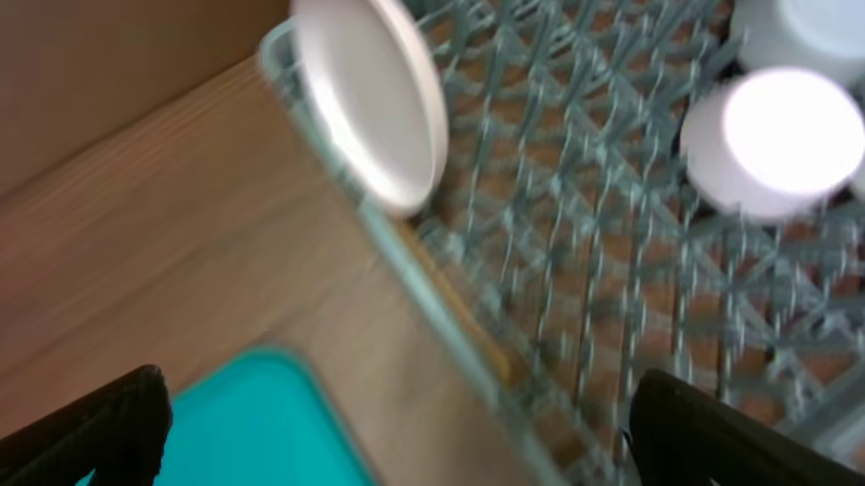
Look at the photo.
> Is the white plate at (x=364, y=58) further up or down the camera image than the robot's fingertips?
In the camera image, the white plate at (x=364, y=58) appears further up.
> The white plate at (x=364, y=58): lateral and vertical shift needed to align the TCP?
Needs 27 mm to the left and 28 mm up to point at the white plate at (x=364, y=58).
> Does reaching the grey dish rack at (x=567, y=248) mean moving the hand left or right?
Confirmed: right.
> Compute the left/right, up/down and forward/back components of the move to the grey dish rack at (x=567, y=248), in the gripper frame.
The fingertips will meet the grey dish rack at (x=567, y=248) after a gripper-frame move of 147 mm to the right, 131 mm down and 305 mm forward.
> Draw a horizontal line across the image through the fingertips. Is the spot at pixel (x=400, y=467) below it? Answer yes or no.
Yes.
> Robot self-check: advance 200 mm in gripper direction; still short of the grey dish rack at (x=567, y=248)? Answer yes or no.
yes
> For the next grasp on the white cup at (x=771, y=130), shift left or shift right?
Going by the photo, right.
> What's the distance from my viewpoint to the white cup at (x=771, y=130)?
Its depth is about 352 mm.
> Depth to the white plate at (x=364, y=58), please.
The white plate at (x=364, y=58) sits about 358 mm away.
